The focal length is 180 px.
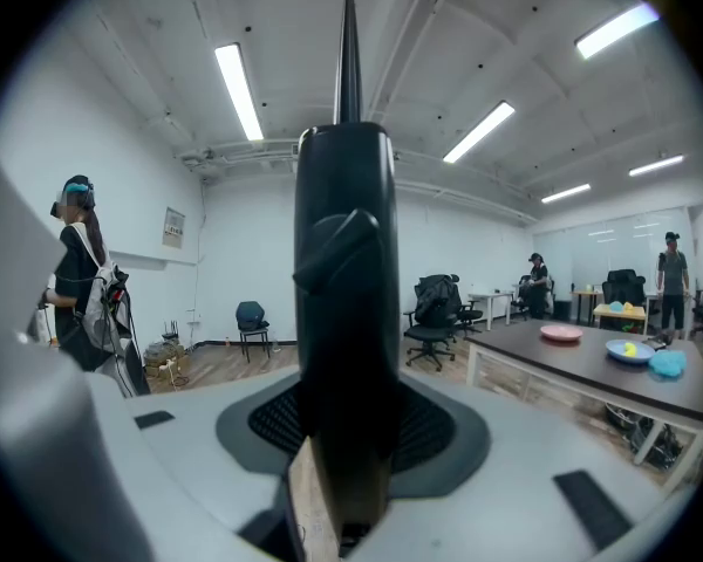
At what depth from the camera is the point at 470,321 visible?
3.118 metres

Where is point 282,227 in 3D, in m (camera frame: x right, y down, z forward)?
(-1.175, -0.912, 2.850)

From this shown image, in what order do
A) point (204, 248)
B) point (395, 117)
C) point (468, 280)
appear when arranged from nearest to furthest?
point (395, 117), point (204, 248), point (468, 280)

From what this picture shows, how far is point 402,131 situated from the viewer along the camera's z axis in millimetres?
2355

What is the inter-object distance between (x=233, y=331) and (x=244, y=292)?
727 mm

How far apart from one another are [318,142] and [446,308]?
96.71 inches

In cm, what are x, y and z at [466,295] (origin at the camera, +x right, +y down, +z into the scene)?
(249.8, 32.0, 340.4)

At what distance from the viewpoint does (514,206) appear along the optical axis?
3.574m

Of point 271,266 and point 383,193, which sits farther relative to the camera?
point 271,266

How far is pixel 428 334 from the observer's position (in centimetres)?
199.9

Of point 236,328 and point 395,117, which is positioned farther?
point 236,328

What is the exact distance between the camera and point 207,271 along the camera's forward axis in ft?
8.505

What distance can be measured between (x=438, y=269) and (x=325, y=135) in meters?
3.657

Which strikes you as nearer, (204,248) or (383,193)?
(383,193)

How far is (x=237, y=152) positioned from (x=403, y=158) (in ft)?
9.242

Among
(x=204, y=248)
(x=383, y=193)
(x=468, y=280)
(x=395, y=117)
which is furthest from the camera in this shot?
(x=468, y=280)

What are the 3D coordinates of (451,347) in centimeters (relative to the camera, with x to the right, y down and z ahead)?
(160.4, 106.8, 250.4)

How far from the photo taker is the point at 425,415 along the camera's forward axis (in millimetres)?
68

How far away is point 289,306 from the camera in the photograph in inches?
113.06

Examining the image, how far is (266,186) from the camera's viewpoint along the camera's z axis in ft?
9.103

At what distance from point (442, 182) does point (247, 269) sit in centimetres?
413.0

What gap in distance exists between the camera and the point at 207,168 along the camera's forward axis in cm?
217.9

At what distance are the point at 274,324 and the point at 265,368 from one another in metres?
0.915
